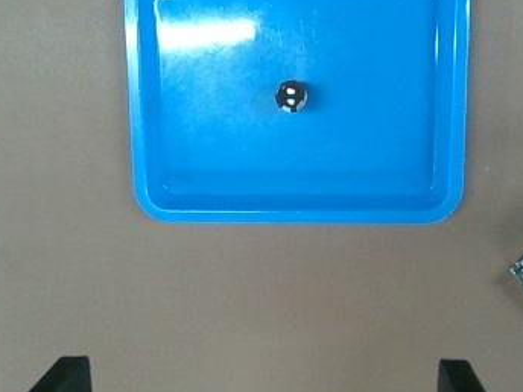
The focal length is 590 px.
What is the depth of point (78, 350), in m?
0.66
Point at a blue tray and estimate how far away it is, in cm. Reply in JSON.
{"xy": [351, 40], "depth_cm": 59.4}
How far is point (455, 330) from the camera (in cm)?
64.1
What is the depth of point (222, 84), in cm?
60.6
